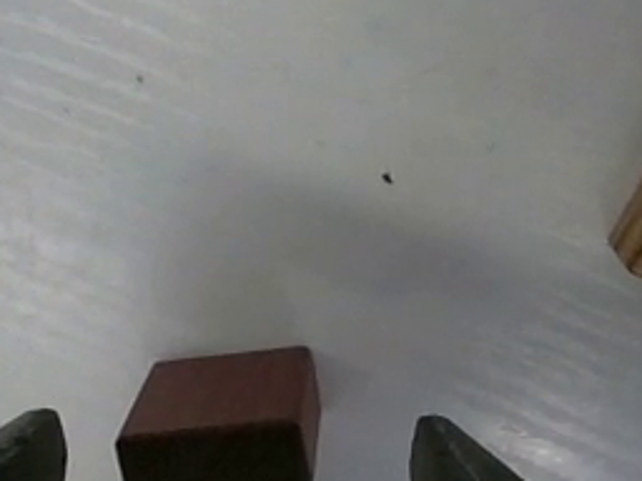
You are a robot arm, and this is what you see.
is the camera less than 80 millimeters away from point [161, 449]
no
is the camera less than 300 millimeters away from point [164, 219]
yes
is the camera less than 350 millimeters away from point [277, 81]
yes
